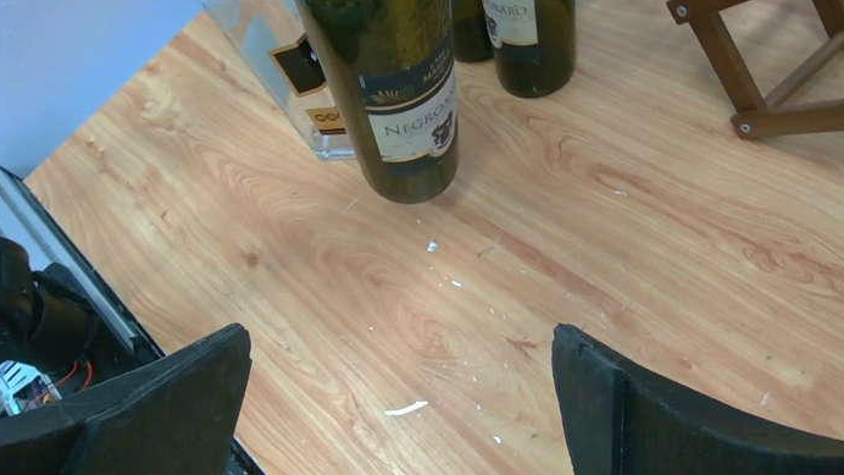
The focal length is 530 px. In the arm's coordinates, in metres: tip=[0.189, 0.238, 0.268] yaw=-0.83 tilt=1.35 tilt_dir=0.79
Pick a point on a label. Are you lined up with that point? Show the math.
Label: pixel (409, 98)
Spot straight below the gripper: (499, 457)
Gap right in the image ≈ -0.021 m
Gap up in the image ≈ 0.178 m
Image right, in the arm's axes = (cos(yaw), sin(yaw)) = (cos(-0.83), sin(-0.83)) = (0.675, -0.738)
Image up, in the arm's axes = (-sin(yaw), cos(yaw)) = (0.738, 0.675)
Move = gap right × image right + gap up × image up = -0.021 × (0.675, -0.738) + 0.178 × (0.738, 0.675) = (0.117, 0.136) m
New position = tip + move = (0.189, 0.238) + (0.117, 0.136) = (0.306, 0.374) m
Length of the move = √(0.117² + 0.136²) = 0.179 m
Lined up (within 0.02 m)? 0.179 ≥ 0.02, so no
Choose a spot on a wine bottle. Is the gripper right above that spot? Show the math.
Wine bottle: pixel (473, 51)
Spot straight below the gripper: (499, 457)
Gap right in the image ≈ 0.004 m
Gap up in the image ≈ 0.369 m
Image right, in the arm's axes = (cos(yaw), sin(yaw)) = (cos(-0.83), sin(-0.83)) = (0.675, -0.738)
Image up, in the arm's axes = (-sin(yaw), cos(yaw)) = (0.738, 0.675)
Move = gap right × image right + gap up × image up = 0.004 × (0.675, -0.738) + 0.369 × (0.738, 0.675) = (0.275, 0.246) m
New position = tip + move = (0.189, 0.238) + (0.275, 0.246) = (0.464, 0.484) m
Length of the move = √(0.275² + 0.246²) = 0.369 m
Lined up (within 0.02 m)? 0.369 ≥ 0.02, so no
